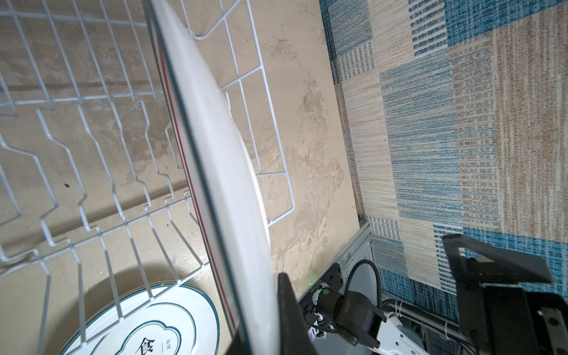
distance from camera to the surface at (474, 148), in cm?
43.9 centimeters
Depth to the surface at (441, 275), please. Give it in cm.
57.5 centimeters
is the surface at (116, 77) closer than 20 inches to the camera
yep
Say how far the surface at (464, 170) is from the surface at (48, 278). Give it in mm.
751 millimeters
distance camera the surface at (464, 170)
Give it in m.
0.463 meters
